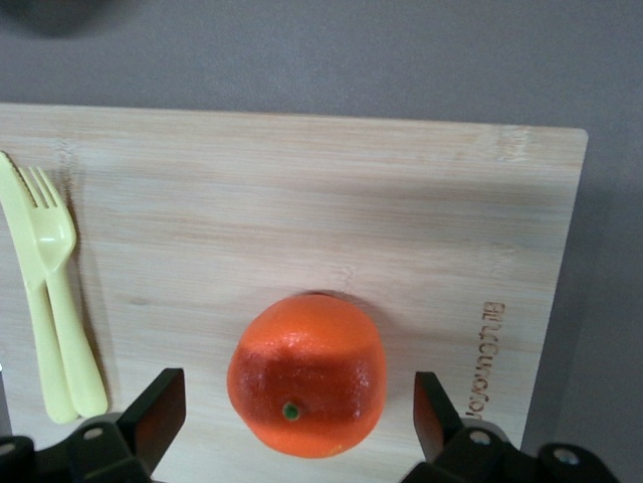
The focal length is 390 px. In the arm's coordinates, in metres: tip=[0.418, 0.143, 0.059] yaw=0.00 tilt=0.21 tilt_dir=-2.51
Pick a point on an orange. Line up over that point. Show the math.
Orange: pixel (306, 371)
Where the gripper would land: (300, 393)
Gap right in the image ≈ 0.003 m
Gap up in the image ≈ 0.010 m
Image right, in the arm's axes = (cos(yaw), sin(yaw)) = (cos(0.00), sin(0.00)) = (1.000, 0.000)
Image up, in the arm's axes = (-sin(yaw), cos(yaw)) = (0.000, 1.000)
Move = gap right * image right + gap up * image up = 0.003 * (1.000, 0.000) + 0.010 * (0.000, 1.000) = (0.003, 0.010) m
Goal = tip + move = (0.418, 0.143) + (0.003, 0.010) = (0.421, 0.153) m
Length of the move = sqrt(0.003^2 + 0.010^2) = 0.010 m
Lined up before the move (within 0.02 m)? 0.010 < 0.02, so yes
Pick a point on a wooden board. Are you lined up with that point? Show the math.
Wooden board: pixel (213, 215)
Where the gripper would land: (300, 393)
Gap right in the image ≈ -0.057 m
Gap up in the image ≈ 0.068 m
Image right, in the arm's axes = (cos(yaw), sin(yaw)) = (cos(0.00), sin(0.00)) = (1.000, 0.000)
Image up, in the arm's axes = (-sin(yaw), cos(yaw)) = (0.000, 1.000)
Move = gap right * image right + gap up * image up = -0.057 * (1.000, 0.000) + 0.068 * (0.000, 1.000) = (-0.057, 0.068) m
Goal = tip + move = (0.418, 0.143) + (-0.057, 0.068) = (0.361, 0.211) m
Length of the move = sqrt((-0.057)^2 + 0.068^2) = 0.089 m
Lined up (within 0.02 m)? 0.089 >= 0.02, so no
